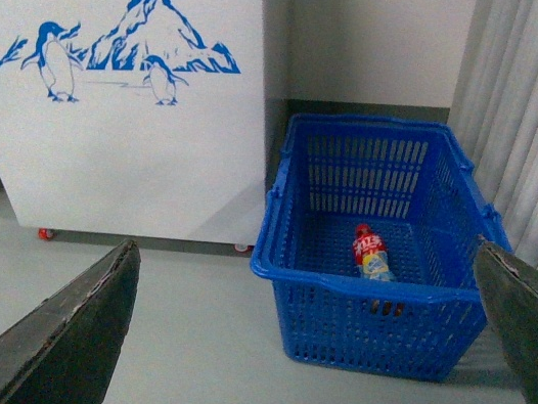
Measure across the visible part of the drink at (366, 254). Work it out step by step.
Real size ≈ 6.0 cm
Edge pixels: (355, 258), (386, 249)
Size in the image = √((386 - 355)² + (258 - 249)²) = 32 px
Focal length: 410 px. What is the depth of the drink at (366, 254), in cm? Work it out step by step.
Distance = focal length · real size / size in the image = 410 · 6.0 / 32 = 76.9 cm
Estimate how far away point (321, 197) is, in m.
0.930
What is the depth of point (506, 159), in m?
0.823
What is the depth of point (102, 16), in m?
0.575
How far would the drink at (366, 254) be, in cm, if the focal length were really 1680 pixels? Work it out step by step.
Distance = focal length · real size / size in the image = 1680 · 6.0 / 32 = 315.0 cm
